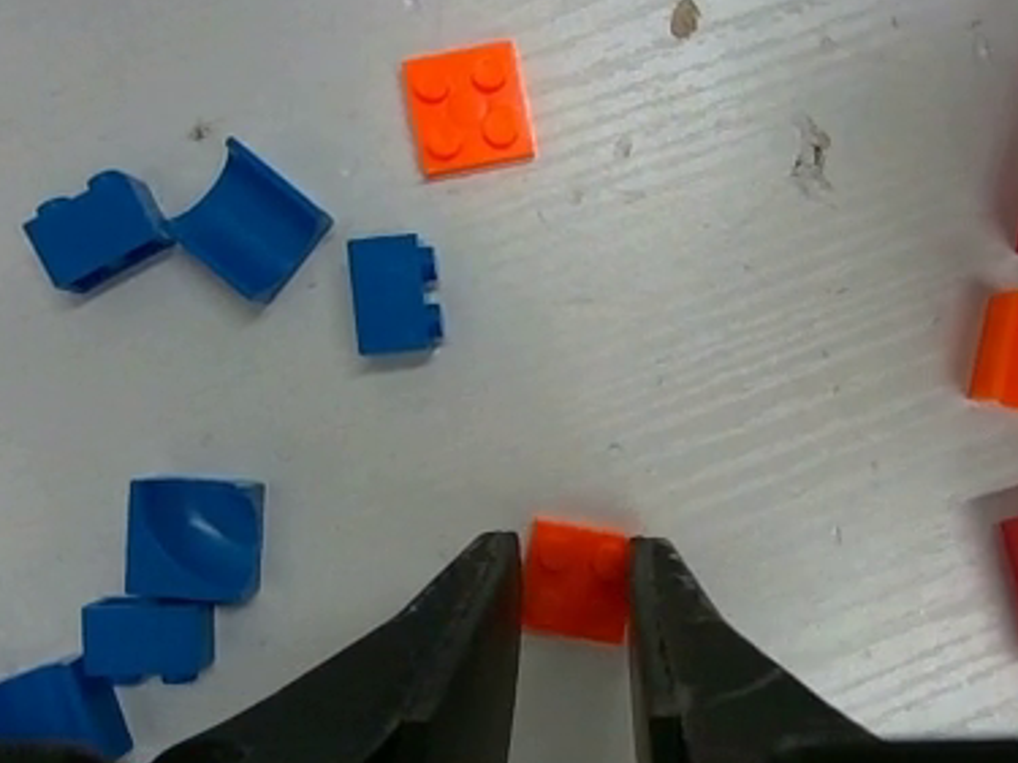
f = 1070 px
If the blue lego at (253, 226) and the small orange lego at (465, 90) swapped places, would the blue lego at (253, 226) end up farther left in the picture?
no
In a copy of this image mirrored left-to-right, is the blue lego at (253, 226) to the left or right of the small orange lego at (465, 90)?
right
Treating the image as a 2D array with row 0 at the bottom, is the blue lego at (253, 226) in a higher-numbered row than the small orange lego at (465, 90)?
no
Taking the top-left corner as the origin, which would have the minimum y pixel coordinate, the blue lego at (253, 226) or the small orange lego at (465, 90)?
the small orange lego
